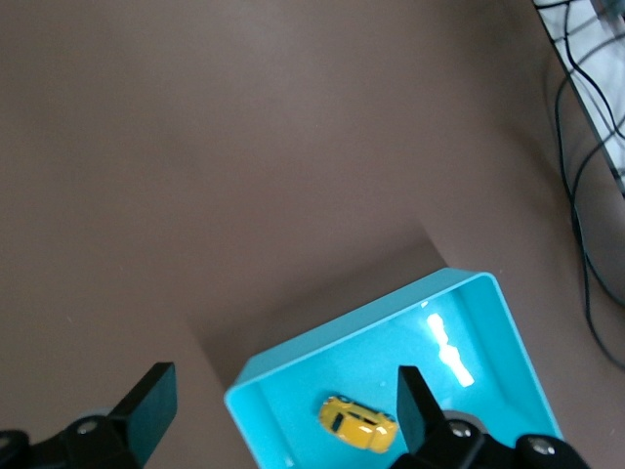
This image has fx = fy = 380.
Given 40 inches, is the spot at pixel (405, 283) nearer the camera than that?
Options: No | Yes
Yes
Find the distance between the spot at pixel (223, 274) and the camera.
Options: 19 inches | 39 inches
19 inches
Along the viewing direction, how far away is the spot at pixel (379, 427)?
Options: 19 inches | 34 inches | 11 inches
19 inches
